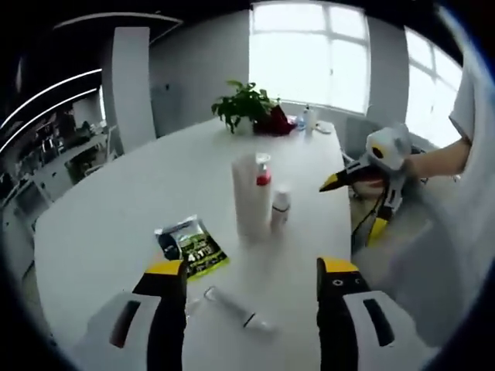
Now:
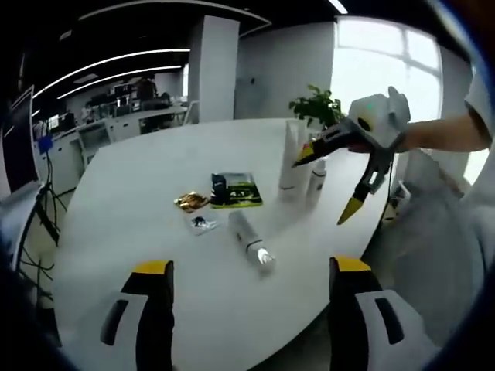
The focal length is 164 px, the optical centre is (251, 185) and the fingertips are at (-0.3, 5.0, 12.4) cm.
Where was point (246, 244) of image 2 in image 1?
[242, 323]
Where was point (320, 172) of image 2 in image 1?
[283, 206]
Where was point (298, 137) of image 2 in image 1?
[249, 175]
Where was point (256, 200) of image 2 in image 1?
[219, 257]
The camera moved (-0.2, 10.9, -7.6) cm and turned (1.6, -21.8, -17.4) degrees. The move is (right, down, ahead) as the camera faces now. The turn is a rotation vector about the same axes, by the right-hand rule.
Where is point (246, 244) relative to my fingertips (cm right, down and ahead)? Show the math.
Same point in image 1: (242, 323)
Lens distortion: too large to triangulate
Depth ≈ 24.7 cm
Right of the camera ≈ -0.8 cm
Down from the camera ≈ 9.3 cm
Offset = (right, down, depth) - fingertips = (-0.8, 9.3, 24.7) - (-0.3, 5.0, 12.4) = (-0.5, 4.3, 12.3) cm
Between the fingers? no
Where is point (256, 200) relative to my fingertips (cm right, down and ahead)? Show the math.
Same point in image 1: (219, 257)
Lens distortion: too large to triangulate
Depth ≈ 38.0 cm
Right of the camera = (x - centre x) * depth / focal length = (256 - 251) * 38.0 / 164 = 1.2 cm
Down from the camera = (y - centre y) * depth / focal length = (200 - 185) * 38.0 / 164 = 3.5 cm
Offset = (right, down, depth) - fingertips = (1.2, 3.5, 38.0) - (-0.3, 5.0, 12.4) = (1.5, -1.5, 25.6) cm
Between the fingers? no
